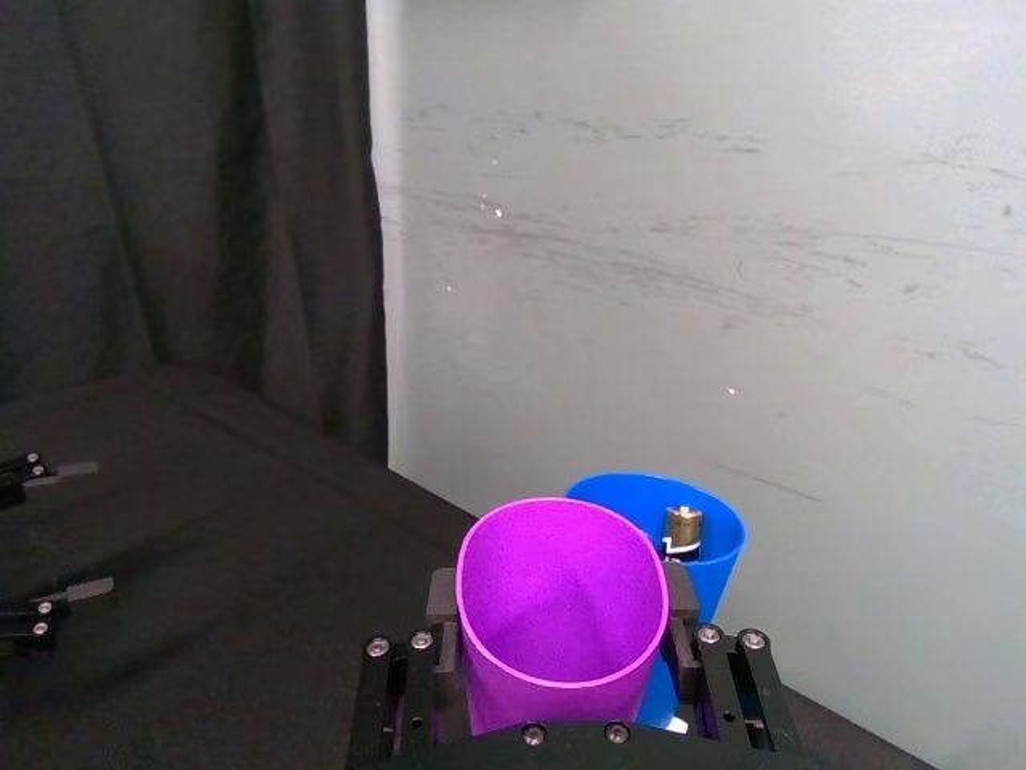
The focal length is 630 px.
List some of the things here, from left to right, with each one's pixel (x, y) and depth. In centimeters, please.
black curtain: [183, 182]; 71.9 cm
blue cup: [645, 499]; 25.4 cm

